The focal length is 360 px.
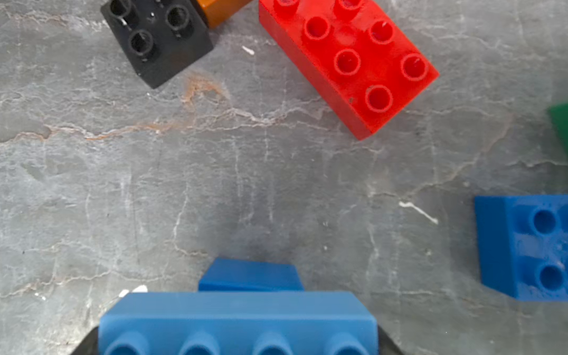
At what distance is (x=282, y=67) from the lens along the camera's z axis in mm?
147

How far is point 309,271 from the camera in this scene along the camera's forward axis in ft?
0.48

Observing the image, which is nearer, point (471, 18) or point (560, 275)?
point (560, 275)

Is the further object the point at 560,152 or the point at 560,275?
the point at 560,152

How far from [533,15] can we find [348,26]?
8.2cm

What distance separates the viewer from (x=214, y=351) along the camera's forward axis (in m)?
0.08

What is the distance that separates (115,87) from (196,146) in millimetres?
43

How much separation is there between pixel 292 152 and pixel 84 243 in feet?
0.30

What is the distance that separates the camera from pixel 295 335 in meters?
0.08

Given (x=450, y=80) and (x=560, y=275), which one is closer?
(x=560, y=275)

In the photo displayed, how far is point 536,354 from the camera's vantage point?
150 mm

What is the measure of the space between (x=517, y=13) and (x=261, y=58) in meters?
0.11

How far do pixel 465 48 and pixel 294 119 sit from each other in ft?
0.25

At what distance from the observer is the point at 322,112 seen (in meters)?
0.15

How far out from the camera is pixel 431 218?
0.15 m

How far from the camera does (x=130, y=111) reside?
5.63 inches

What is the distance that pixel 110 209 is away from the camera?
0.14 metres

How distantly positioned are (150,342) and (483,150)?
0.14 meters

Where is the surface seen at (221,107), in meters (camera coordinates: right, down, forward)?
(-0.027, -0.028, 0.145)

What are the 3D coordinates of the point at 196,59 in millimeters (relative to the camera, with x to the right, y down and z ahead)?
(-38, -47, 145)

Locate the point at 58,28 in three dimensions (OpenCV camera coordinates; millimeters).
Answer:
(-102, -62, 142)
